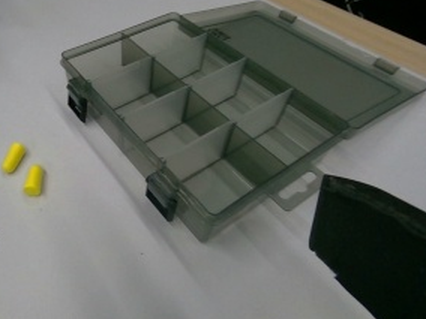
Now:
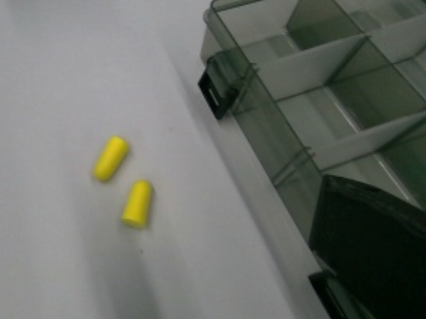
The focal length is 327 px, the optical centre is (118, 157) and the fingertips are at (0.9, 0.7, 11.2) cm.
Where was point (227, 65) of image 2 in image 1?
[77, 86]
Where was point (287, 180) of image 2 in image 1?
[129, 148]
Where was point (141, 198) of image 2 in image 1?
[36, 174]
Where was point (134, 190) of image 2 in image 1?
[30, 170]
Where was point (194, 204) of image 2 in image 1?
[73, 174]
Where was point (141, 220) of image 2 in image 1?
[37, 187]
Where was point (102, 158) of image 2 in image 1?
[7, 157]
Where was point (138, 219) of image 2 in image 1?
[34, 185]
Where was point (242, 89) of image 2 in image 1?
[87, 97]
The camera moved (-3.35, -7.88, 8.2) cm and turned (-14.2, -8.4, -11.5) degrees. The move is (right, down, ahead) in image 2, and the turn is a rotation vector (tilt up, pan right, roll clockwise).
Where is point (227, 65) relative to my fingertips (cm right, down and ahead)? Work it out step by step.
In image 1: (77, 86)
Lens distortion: small
With the camera's turn undone = (77, 86) rotated by (14.2, 8.4, 11.5) degrees = (148, -7)
Disparity in x = 148 - 227 = -79 px
Pixels from centre = 148 - 118 = 30 px
Depth = (focal length * move right - pixels from centre * move ahead) / disparity = (327 * (-3.35) - 30 * 8.2) / (-79) = (-1095.45 - 246) / (-79) = -1341.45 / (-79) = 17.0 cm
Right of the camera = (x - centre x) * depth / focal length = (227 - 118) * 17.0 / 327 = 5.7 cm
Down from the camera = (y - centre y) * depth / focal length = (65 - 157) * 17.0 / 327 = -4.8 cm
Offset = (right, down, depth) - fingertips = (5.7, -4.8, 17.0) - (0.9, 0.7, 11.2) = (4.8, -5.5, 5.8) cm
Is that point where the fingertips would close? no
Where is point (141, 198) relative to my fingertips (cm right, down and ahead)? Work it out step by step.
In image 1: (36, 174)
Lens distortion: small
With the camera's turn undone = (36, 174) rotated by (14.2, 8.4, 11.5) degrees = (91, 81)
Disparity in y = 81 - 198 = -117 px
Pixels from centre = 81 - 157 = -76 px
Depth = (focal length * move down - pixels from centre * move ahead) / disparity = (327 * (-7.88) - (-76) * 8.2) / (-117) = (-2576.76 - (-623.2)) / (-117) = -1953.56 / (-117) = 16.7 cm
Right of the camera = (x - centre x) * depth / focal length = (141 - 118) * 16.7 / 327 = 1.2 cm
Down from the camera = (y - centre y) * depth / focal length = (198 - 157) * 16.7 / 327 = 2.1 cm
Offset = (right, down, depth) - fingertips = (1.2, 2.1, 16.7) - (0.9, 0.7, 11.2) = (0.3, 1.4, 5.5) cm
Is that point where the fingertips would close? no
